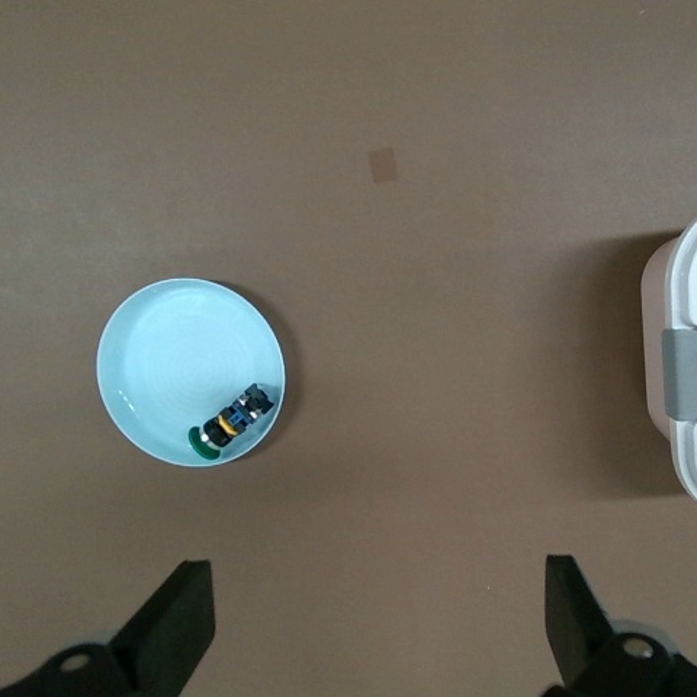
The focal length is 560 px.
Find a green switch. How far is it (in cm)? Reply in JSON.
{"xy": [233, 421], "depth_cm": 52.5}
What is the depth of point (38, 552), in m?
0.595
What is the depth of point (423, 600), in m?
0.585
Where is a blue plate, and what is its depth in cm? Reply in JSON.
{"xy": [140, 407], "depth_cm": 56.4}
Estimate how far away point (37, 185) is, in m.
0.540
